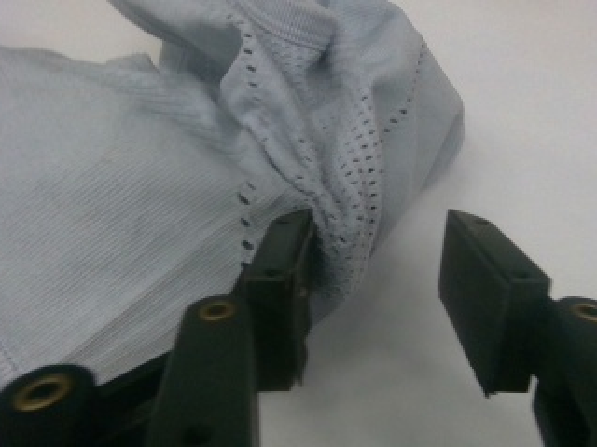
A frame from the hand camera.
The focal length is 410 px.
Which one is closer up, the surface at [166, 198] or the surface at [485, 379]? the surface at [485, 379]
What's the z-distance of the blue knit at [334, 176] from the camera? 10.5 cm
Can you tell how far the surface at [568, 164] is from the camera? 20.0 cm
How far back from the lens is the surface at [103, 237]? 11.8 cm
Estimate how far from the lens the surface at [388, 53] is. 12.6 cm
